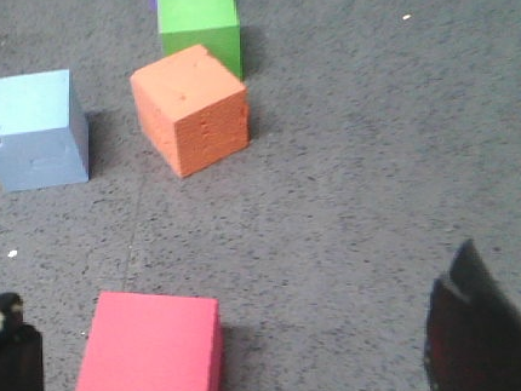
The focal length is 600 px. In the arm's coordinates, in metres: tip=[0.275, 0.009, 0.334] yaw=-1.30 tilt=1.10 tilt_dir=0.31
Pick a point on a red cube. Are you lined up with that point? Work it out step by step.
Red cube: pixel (150, 369)
Spot straight below the gripper: below the image
Offset right in the image ≈ -0.052 m
Offset up in the image ≈ 0.068 m
Image right, in the arm's axes = (cos(yaw), sin(yaw)) = (cos(-1.30), sin(-1.30)) = (0.267, -0.964)
Image up, in the arm's axes = (-sin(yaw), cos(yaw)) = (0.964, 0.267)
Move = offset right × image right + offset up × image up = -0.052 × (0.267, -0.964) + 0.068 × (0.964, 0.267) = (0.052, 0.068) m
Goal = tip + move = (0.275, 0.009) + (0.052, 0.068) = (0.327, 0.077) m
Length of the move = √(0.052² + 0.068²) = 0.086 m
Lined up (within 0.02 m)? 0.086 ≥ 0.02, so no
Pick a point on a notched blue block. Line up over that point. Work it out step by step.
Notched blue block: pixel (30, 127)
Spot straight below the gripper: below the image
Offset right in the image ≈ -0.144 m
Offset up in the image ≈ 0.237 m
Image right, in the arm's axes = (cos(yaw), sin(yaw)) = (cos(-1.30), sin(-1.30)) = (0.267, -0.964)
Image up, in the arm's axes = (-sin(yaw), cos(yaw)) = (0.964, 0.267)
Move = offset right × image right + offset up × image up = -0.144 × (0.267, -0.964) + 0.237 × (0.964, 0.267) = (0.190, 0.202) m
Goal = tip + move = (0.275, 0.009) + (0.190, 0.202) = (0.465, 0.211) m
Length of the move = √(0.190² + 0.202²) = 0.277 m
Lined up to begin with (within 0.02 m)? 0.277 ≥ 0.02, so no
